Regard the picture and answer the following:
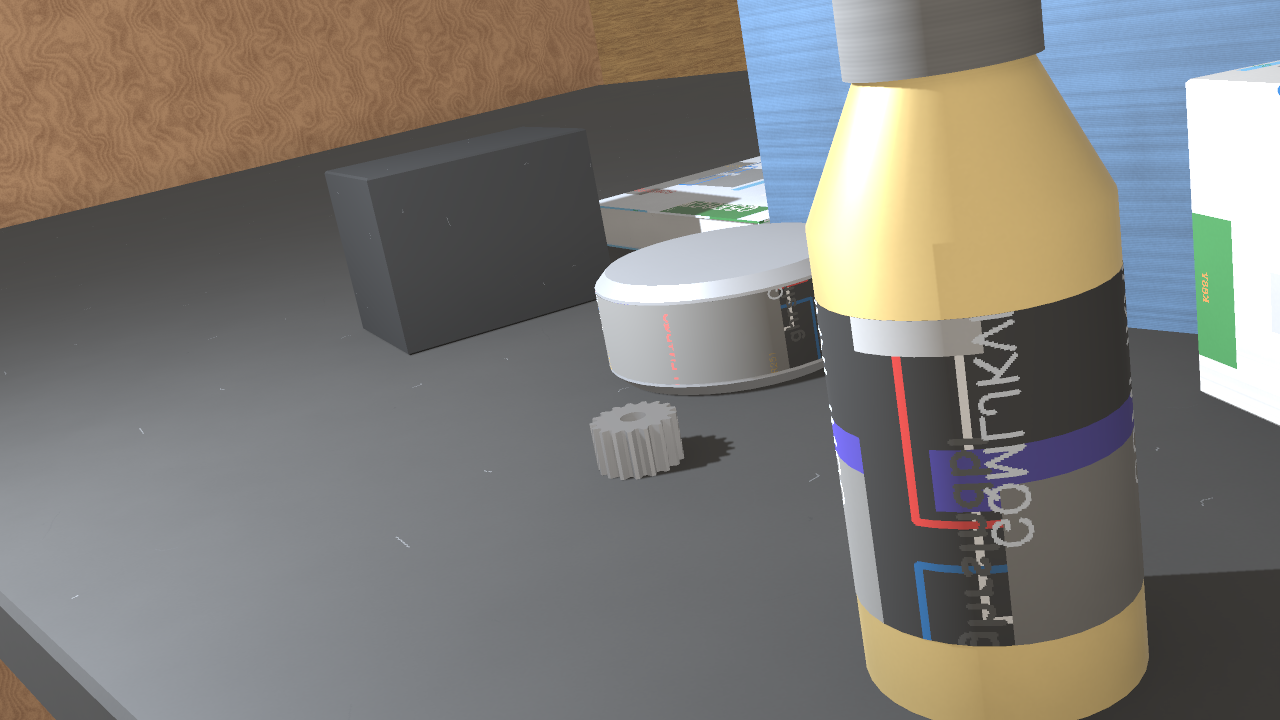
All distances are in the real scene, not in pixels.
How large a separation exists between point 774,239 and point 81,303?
51.3cm

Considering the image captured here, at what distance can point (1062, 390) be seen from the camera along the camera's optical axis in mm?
178

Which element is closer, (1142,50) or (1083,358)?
(1083,358)

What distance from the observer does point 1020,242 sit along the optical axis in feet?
0.56

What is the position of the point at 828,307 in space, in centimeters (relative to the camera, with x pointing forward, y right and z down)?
(19.1, 2.9, -0.8)

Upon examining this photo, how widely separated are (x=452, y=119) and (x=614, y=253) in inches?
43.55

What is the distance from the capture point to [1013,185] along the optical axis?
0.17 m

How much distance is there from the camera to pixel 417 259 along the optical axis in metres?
0.48

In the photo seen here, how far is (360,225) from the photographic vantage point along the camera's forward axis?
494 mm

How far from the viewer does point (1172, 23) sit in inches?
12.94

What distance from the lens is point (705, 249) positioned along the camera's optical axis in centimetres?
40.9

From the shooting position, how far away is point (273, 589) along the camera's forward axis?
0.968 ft

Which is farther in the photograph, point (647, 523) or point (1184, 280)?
point (1184, 280)

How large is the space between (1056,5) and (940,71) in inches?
8.01

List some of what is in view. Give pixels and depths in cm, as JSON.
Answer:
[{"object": "box", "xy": [471, 234], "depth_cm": 48.8}, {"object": "gear", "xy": [637, 440], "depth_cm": 32.0}]

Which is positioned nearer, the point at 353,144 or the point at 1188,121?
the point at 1188,121

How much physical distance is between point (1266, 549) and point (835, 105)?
23.4 centimetres

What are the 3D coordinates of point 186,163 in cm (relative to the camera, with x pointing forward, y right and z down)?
(142.9, -52.5, -22.7)
